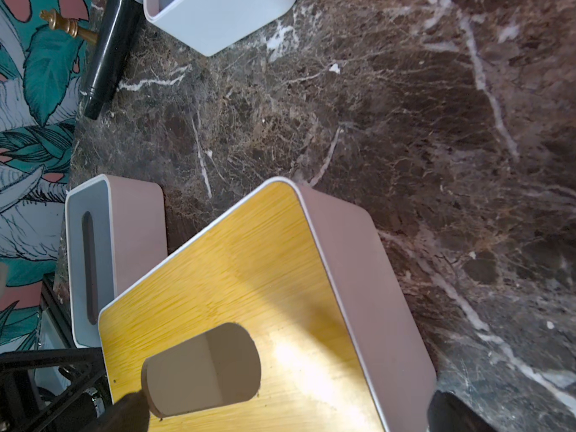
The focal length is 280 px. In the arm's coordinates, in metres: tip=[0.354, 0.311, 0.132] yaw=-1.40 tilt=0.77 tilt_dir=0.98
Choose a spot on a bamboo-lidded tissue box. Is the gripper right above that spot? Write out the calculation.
Bamboo-lidded tissue box: pixel (265, 338)
Going straight down, the gripper lands at: (319, 383)
Error right in the image ~ -0.026 m
Error up in the image ~ 0.013 m
Image right, in the arm's axes = (cos(yaw), sin(yaw)) = (cos(-1.40), sin(-1.40)) = (0.170, -0.985)
Image up, in the arm's axes = (-sin(yaw), cos(yaw)) = (0.985, 0.170)
Move = error right * image right + error up * image up = -0.026 * (0.170, -0.985) + 0.013 * (0.985, 0.170) = (0.008, 0.028) m
Goal = tip + move = (0.354, 0.311) + (0.008, 0.028) = (0.362, 0.339) m
Distance to move = sqrt(0.008**2 + 0.028**2) = 0.029 m
Lined up (within 0.02 m)? 0.029 >= 0.02, so no
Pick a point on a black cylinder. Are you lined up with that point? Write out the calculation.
Black cylinder: pixel (124, 11)
Going straight down, the gripper lands at: (319, 383)
Error right in the image ~ -0.277 m
Error up in the image ~ 0.308 m
Image right, in the arm's axes = (cos(yaw), sin(yaw)) = (cos(-1.40), sin(-1.40)) = (0.170, -0.985)
Image up, in the arm's axes = (-sin(yaw), cos(yaw)) = (0.985, 0.170)
Move = error right * image right + error up * image up = -0.277 * (0.170, -0.985) + 0.308 * (0.985, 0.170) = (0.256, 0.325) m
Goal = tip + move = (0.354, 0.311) + (0.256, 0.325) = (0.610, 0.636) m
Distance to move = sqrt(0.256**2 + 0.325**2) = 0.414 m
Lined up (within 0.02 m)? 0.414 >= 0.02, so no
